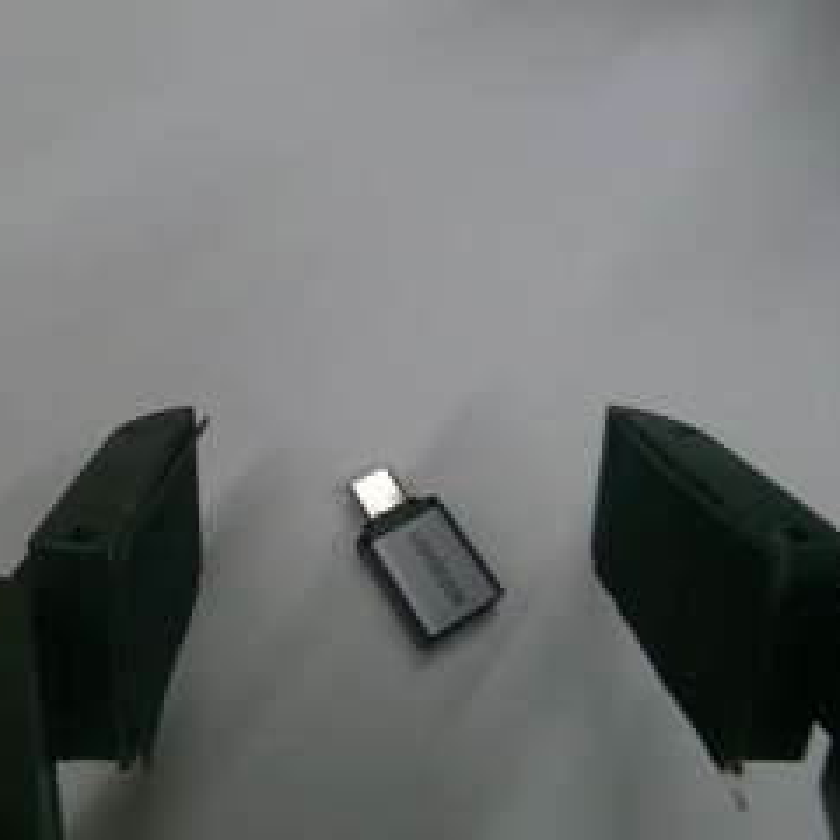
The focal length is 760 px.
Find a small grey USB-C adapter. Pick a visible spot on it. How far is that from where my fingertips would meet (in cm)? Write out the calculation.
Where the fingertips would meet: pixel (385, 470), depth ≈ 11.4 cm
Small grey USB-C adapter: pixel (439, 586), depth ≈ 11.1 cm
Ahead = object depth − fingertip depth = 11.1 − 11.4 = -0.3 cm
Right of the fingertips ≈ 0.8 cm
Down from the fingertips ≈ 1.7 cm
Straight-line distance = √(ahead² + right² + down²) = √((-0.3)² + 0.8² + 1.7²) = 1.9 cm
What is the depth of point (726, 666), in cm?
7.3
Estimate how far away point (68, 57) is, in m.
0.170
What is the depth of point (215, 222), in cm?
15.0
